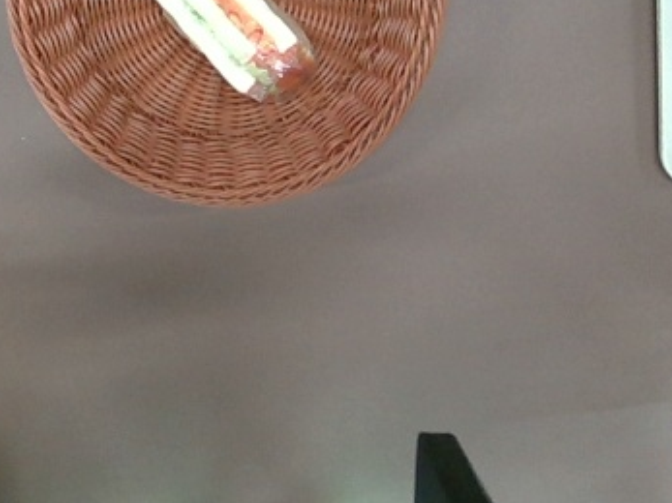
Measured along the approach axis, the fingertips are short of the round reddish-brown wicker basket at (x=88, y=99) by 39.1 cm.
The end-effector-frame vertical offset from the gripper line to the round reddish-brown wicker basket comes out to 6.3 cm up.
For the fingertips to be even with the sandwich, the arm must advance 31.8 cm.
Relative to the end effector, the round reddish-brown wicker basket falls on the left.
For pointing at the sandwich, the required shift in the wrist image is up.
